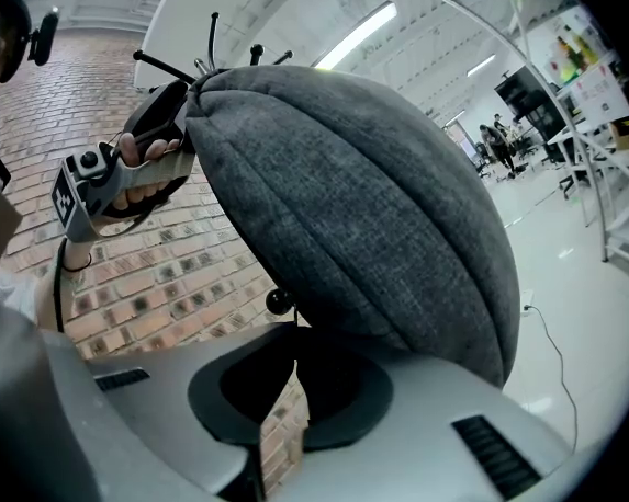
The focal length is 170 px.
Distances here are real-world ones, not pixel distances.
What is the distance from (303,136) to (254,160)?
0.093ft

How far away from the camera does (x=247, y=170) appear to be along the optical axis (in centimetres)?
7.6

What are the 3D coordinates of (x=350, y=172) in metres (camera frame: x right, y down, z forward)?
(0.016, -0.033, 0.065)

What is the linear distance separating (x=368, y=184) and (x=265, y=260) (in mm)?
64

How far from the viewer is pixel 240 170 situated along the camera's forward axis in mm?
76

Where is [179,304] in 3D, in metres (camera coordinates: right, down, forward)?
(-0.396, 0.165, 0.391)

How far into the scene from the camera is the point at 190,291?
43.2cm

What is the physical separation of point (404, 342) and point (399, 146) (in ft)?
0.311

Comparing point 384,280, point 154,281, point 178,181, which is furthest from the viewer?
point 154,281

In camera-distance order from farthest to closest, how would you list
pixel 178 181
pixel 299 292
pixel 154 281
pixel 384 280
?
pixel 154 281, pixel 178 181, pixel 299 292, pixel 384 280

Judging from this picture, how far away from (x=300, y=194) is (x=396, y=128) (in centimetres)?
5.8

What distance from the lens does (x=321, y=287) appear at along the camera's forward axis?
0.298 ft

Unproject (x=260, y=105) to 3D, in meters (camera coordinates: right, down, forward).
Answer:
(-0.030, -0.085, 0.073)

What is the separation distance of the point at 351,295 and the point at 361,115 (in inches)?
3.50

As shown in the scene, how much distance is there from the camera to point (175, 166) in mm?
115

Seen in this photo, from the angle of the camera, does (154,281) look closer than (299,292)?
No

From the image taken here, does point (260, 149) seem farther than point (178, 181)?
No

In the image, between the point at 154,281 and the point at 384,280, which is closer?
the point at 384,280

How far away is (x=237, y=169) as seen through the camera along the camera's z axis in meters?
0.077

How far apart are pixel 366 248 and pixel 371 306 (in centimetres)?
2.5

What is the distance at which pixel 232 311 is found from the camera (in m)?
0.508

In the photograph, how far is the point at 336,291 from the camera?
0.289ft

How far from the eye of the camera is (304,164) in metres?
0.069
